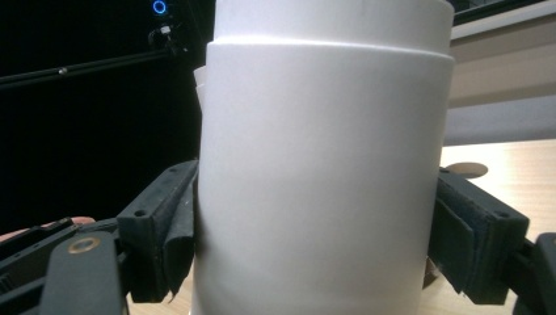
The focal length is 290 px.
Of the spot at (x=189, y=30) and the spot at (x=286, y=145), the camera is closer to the spot at (x=286, y=145).
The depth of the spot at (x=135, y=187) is 1.4 metres.
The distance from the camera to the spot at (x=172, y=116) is 1.5 metres.
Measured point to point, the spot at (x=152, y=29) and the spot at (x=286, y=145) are 1.6 metres apart.
